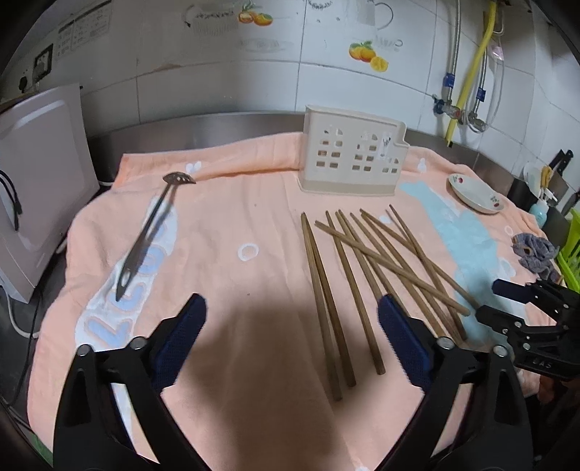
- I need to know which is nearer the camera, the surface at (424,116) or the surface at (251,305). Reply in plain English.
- Closer: the surface at (251,305)
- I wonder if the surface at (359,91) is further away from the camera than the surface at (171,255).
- yes
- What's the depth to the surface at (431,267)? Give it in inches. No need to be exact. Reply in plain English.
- The depth is 10 inches.
